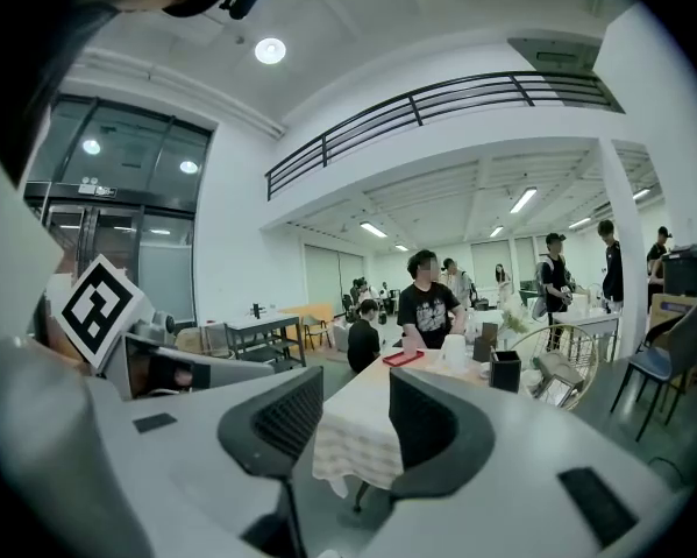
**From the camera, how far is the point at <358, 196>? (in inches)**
106.0

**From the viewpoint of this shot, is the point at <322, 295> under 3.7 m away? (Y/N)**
N

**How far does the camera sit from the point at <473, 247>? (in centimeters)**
462.1

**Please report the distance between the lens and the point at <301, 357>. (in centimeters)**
194.0

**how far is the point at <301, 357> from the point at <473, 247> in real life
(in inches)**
214.8

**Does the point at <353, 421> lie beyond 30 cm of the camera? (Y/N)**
Y

